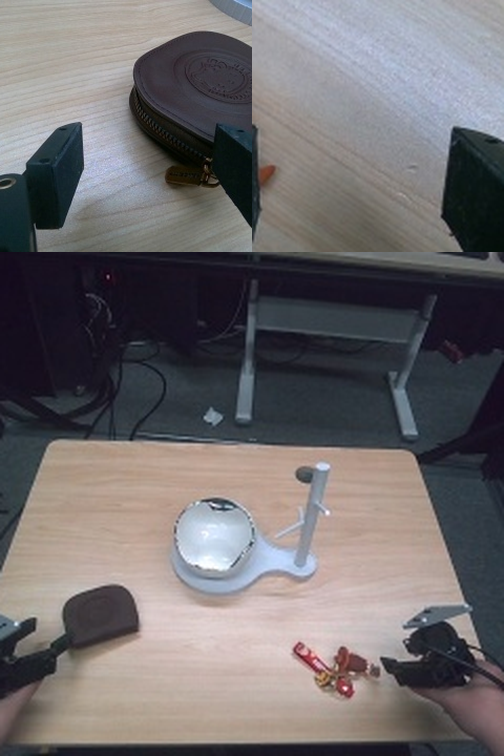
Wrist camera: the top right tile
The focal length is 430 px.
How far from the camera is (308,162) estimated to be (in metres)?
0.13

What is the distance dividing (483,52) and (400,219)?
62 mm

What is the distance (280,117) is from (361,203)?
0.121 ft

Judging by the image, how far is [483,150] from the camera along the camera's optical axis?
0.09 metres

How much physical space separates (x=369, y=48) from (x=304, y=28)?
0.073 ft

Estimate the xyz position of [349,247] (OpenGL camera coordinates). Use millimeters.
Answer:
(-9, -36, -127)

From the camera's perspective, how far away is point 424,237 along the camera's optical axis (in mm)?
132

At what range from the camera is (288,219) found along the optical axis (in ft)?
0.41

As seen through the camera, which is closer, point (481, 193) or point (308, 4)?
point (481, 193)

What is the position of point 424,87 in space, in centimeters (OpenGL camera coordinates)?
(1.4, 1.2, -14.3)

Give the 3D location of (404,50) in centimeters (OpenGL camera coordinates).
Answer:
(0.8, 2.5, -14.4)

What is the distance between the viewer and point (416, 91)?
0.14 m

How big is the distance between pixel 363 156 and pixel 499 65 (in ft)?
0.18

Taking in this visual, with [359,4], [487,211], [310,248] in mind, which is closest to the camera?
[487,211]

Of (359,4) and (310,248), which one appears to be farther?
(359,4)

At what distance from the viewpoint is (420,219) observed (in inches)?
5.22

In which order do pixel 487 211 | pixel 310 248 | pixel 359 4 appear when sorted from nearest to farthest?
pixel 487 211 < pixel 310 248 < pixel 359 4

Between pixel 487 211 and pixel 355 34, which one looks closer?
pixel 487 211

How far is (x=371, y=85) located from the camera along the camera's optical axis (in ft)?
0.46

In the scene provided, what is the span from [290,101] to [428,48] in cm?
4.9

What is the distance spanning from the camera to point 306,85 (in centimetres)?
13.6

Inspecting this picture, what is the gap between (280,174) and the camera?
129 mm
